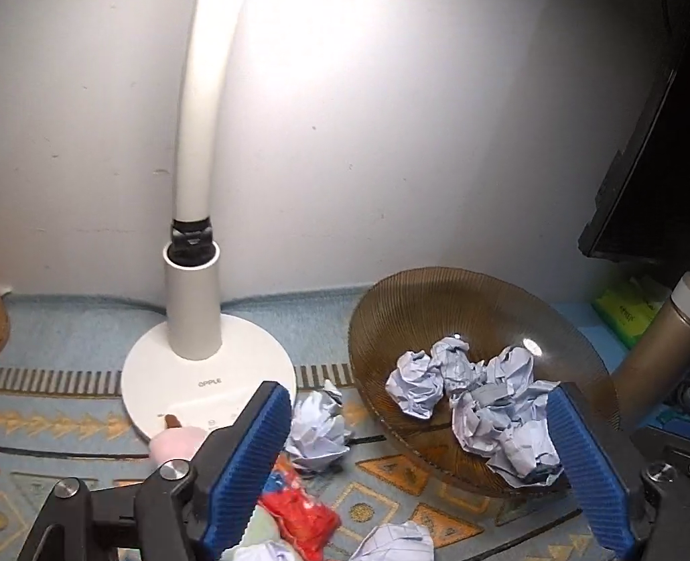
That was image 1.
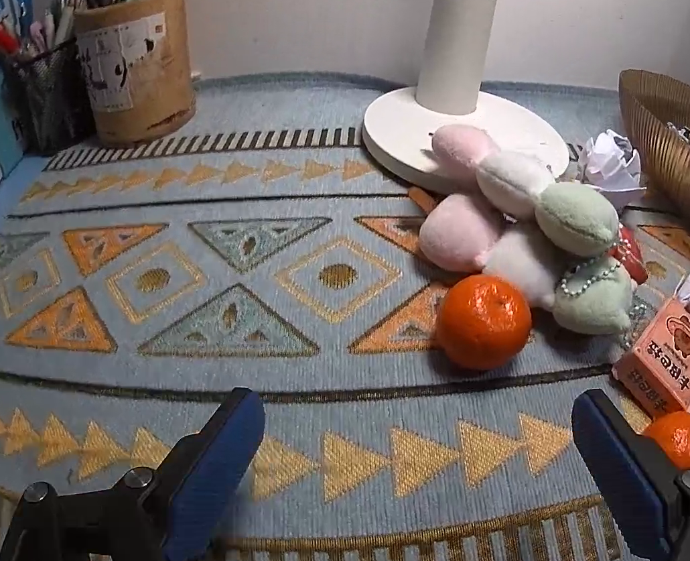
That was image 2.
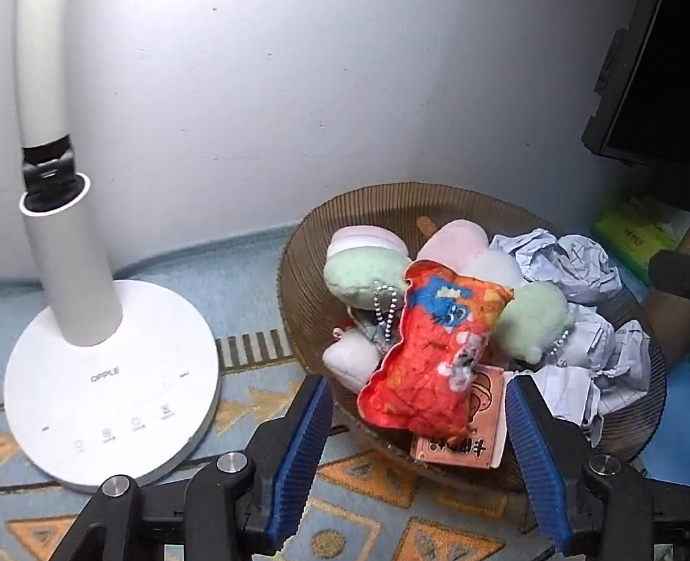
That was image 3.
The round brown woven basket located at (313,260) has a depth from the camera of 27.3 cm.
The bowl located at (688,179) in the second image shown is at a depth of 19.3 cm.
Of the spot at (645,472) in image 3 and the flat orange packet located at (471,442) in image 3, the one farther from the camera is the spot at (645,472) in image 3.
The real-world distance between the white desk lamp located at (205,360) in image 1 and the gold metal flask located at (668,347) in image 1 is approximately 43.5 cm.
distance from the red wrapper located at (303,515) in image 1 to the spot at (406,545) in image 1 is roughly 7.3 cm
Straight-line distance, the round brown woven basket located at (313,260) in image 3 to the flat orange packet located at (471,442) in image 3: 15.3 cm.
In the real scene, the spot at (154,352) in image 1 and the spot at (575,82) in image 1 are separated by 49.4 cm, point to point.
